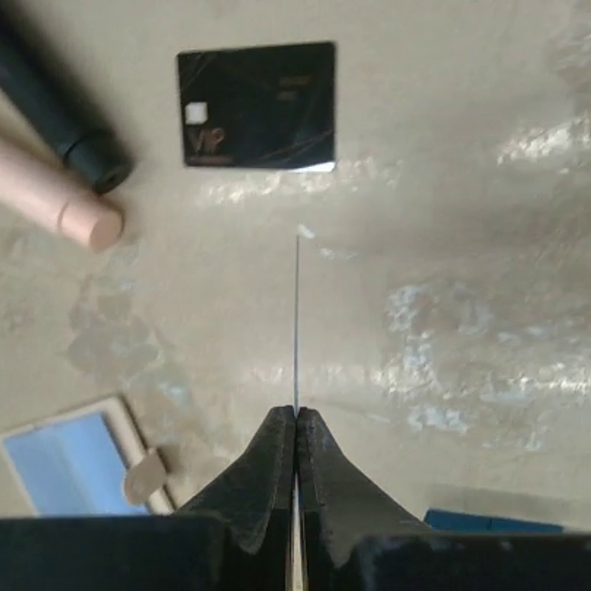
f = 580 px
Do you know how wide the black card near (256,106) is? around 52 millimeters
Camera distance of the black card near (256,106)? around 266 millimeters
